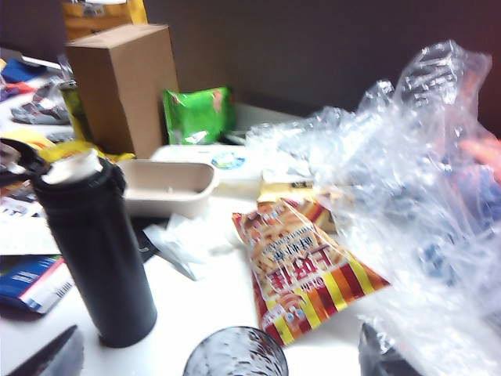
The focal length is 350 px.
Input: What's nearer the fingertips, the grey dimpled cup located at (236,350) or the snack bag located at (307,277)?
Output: grey dimpled cup
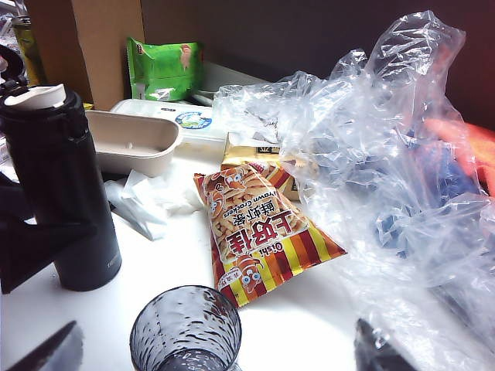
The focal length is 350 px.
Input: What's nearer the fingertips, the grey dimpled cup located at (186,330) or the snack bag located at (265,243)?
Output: grey dimpled cup
